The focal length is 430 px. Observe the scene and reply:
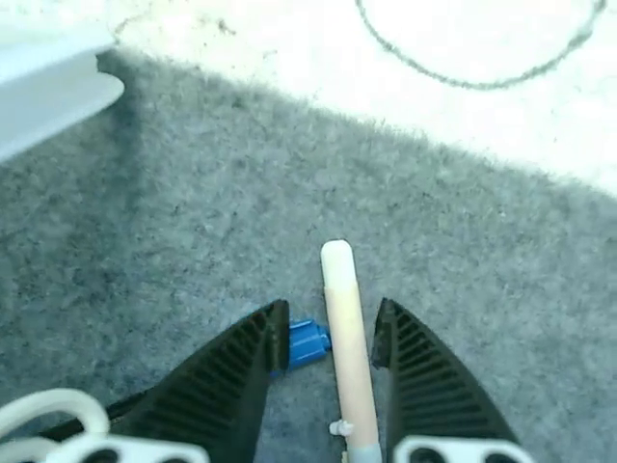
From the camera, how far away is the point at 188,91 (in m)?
0.159

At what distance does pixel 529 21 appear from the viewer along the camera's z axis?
15.6cm

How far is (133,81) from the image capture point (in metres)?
0.159

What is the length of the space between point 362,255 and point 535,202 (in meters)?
0.065

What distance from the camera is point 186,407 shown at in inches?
3.34

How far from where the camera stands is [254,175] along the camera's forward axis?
0.160m

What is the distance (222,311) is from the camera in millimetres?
161

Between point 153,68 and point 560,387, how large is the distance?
18.9 centimetres

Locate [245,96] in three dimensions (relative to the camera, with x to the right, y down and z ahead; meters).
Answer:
(-0.027, -0.049, 0.159)

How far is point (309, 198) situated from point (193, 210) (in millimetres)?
43

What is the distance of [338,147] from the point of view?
159mm

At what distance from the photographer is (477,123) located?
15.8cm

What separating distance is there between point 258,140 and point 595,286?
13.4cm

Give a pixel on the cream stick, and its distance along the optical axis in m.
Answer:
(344, 371), 0.152 m

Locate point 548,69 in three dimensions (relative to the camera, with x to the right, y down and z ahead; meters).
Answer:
(0.082, -0.058, 0.156)
